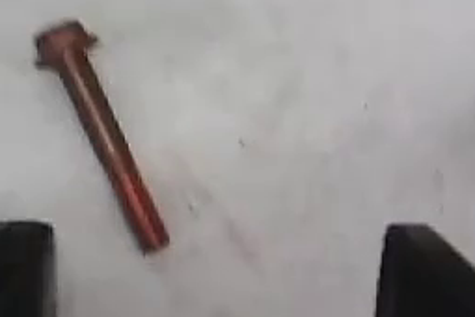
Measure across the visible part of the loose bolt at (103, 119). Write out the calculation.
Real span: about 7.3 cm
Edges: (52, 27), (169, 235)
Span in pixels = sqrt((169 - 52)^2 + (235 - 27)^2) = 239 px
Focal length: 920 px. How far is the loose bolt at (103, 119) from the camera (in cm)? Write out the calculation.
Distance from the camera = focal length * real span / span in pixels = 920 * 7.3 / 239 = 28.1 cm
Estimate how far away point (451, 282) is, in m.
0.099
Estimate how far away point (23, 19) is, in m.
0.292
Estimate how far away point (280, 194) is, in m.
0.300
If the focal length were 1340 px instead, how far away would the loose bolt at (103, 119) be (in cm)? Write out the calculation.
Distance from the camera = focal length * real span / span in pixels = 1340 * 7.3 / 239 = 40.9 cm
